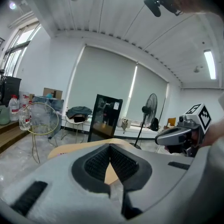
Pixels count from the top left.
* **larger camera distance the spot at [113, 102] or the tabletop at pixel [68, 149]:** The spot at [113, 102].
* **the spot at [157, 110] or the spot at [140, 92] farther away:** The spot at [157, 110].
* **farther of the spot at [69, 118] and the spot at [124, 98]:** The spot at [124, 98].
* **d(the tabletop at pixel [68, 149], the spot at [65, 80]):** 1.62 m.
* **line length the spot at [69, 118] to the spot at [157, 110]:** 3.02 m.
